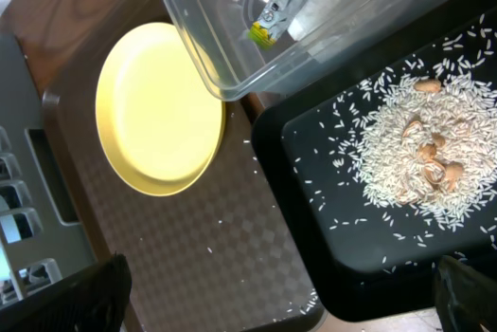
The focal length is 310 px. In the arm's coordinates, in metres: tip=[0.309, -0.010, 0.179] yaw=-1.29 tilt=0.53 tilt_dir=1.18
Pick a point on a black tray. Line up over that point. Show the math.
Black tray: pixel (365, 294)
Going straight down, the gripper lands at: (369, 190)
Error right in the image ≈ 0.002 m
Error up in the image ≈ -0.091 m
Image right, in the arm's axes = (cos(yaw), sin(yaw)) = (cos(-1.29), sin(-1.29)) = (0.277, -0.961)
Image up, in the arm's axes = (-sin(yaw), cos(yaw)) = (0.961, 0.277)
Move = error right × image right + error up × image up = 0.002 × (0.277, -0.961) + (-0.091) × (0.961, 0.277) = (-0.087, -0.027) m
New position = tip + move = (0.309, -0.010) + (-0.087, -0.027) = (0.222, -0.037) m
Length of the move = √((-0.087)² + (-0.027)²) = 0.091 m
Lined up already (within 0.02 m)? 0.091 ≥ 0.02, so no
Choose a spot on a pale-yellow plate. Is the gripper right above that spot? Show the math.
Pale-yellow plate: pixel (159, 113)
Going straight down, the gripper lands at: (369, 190)
Error right in the image ≈ -0.234 m
Error up in the image ≈ 0.072 m
Image right, in the arm's axes = (cos(yaw), sin(yaw)) = (cos(-1.29), sin(-1.29)) = (0.277, -0.961)
Image up, in the arm's axes = (-sin(yaw), cos(yaw)) = (0.961, 0.277)
Move = error right × image right + error up × image up = -0.234 × (0.277, -0.961) + 0.072 × (0.961, 0.277) = (0.004, 0.245) m
New position = tip + move = (0.309, -0.010) + (0.004, 0.245) = (0.313, 0.235) m
Length of the move = √(0.004² + 0.245²) = 0.245 m
Lined up (within 0.02 m)? 0.245 ≥ 0.02, so no
